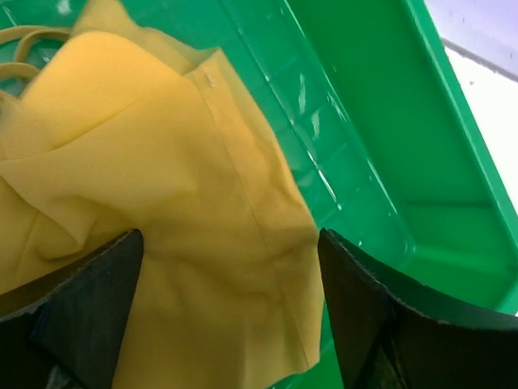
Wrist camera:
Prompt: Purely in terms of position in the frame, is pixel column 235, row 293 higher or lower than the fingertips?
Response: lower

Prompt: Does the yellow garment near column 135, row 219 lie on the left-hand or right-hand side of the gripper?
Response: left

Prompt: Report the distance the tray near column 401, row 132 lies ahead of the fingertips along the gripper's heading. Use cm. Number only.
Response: 5.4

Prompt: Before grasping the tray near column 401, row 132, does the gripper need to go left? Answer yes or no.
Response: no

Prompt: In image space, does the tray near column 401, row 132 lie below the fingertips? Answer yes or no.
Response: no

